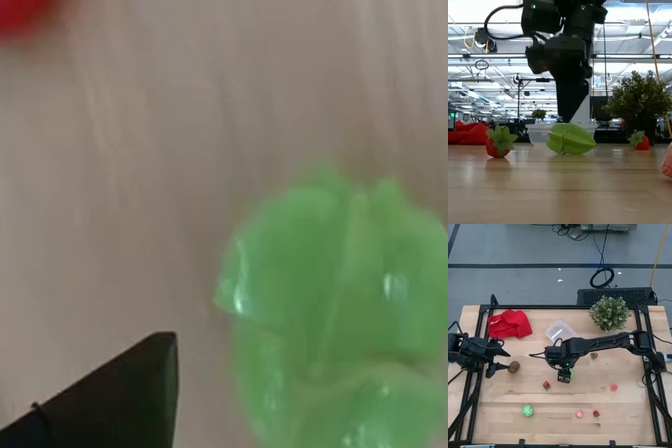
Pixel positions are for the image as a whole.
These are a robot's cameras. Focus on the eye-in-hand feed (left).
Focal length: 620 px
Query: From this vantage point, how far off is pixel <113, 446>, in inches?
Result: 2.9
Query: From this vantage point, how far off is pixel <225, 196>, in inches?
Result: 6.3
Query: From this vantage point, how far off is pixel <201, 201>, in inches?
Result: 6.3
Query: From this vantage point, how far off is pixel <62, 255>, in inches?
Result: 6.7
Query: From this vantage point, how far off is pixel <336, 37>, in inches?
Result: 5.8
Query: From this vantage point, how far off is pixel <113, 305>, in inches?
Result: 6.7
